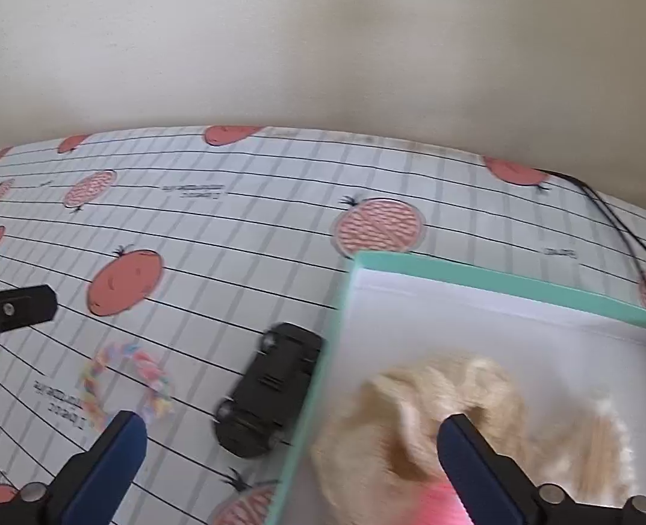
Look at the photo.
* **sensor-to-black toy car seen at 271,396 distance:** 181 mm
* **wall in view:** YES
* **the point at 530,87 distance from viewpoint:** 295 mm
